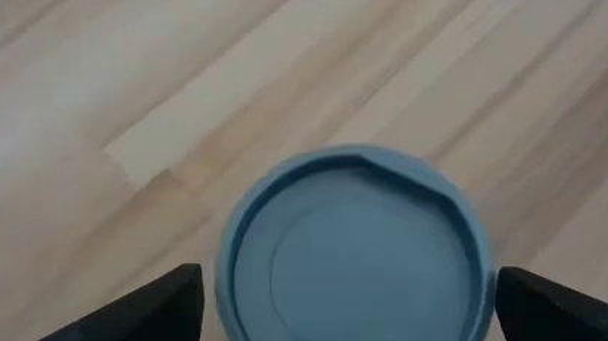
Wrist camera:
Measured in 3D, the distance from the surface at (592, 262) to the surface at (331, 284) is 110 mm.
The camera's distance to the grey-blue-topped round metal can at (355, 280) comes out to 109 mm.
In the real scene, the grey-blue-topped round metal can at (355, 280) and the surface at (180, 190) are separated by 88 mm, point to point.
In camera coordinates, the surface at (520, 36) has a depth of 201 mm.
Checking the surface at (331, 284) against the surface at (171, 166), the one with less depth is the surface at (331, 284).
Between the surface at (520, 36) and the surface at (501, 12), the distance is 14 mm.
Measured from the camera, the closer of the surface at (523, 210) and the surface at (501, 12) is the surface at (523, 210).
